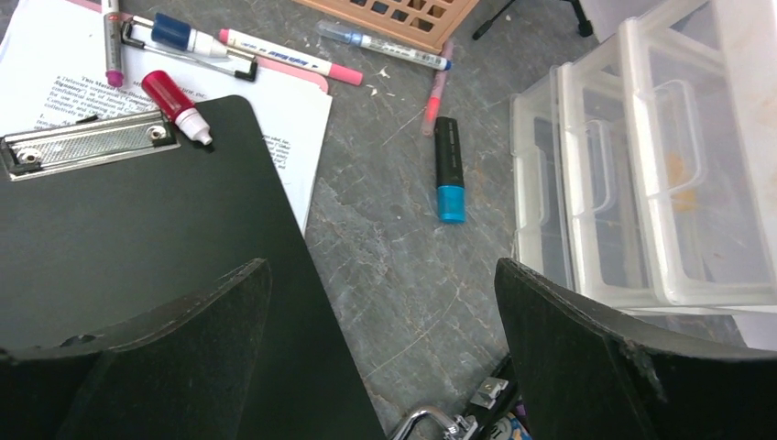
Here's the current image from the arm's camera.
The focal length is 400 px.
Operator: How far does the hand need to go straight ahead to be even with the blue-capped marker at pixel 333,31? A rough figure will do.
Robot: Close to 0.28 m.
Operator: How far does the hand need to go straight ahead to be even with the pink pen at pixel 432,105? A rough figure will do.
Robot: Close to 0.25 m.
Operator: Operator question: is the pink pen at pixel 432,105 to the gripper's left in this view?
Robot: no
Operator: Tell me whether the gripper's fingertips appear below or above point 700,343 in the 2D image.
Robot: The gripper's fingertips appear above point 700,343 in the 2D image.
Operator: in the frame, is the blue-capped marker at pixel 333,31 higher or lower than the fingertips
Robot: The blue-capped marker at pixel 333,31 is higher in the frame.
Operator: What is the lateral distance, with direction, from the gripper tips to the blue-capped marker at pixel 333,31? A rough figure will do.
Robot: Close to 0.05 m left.
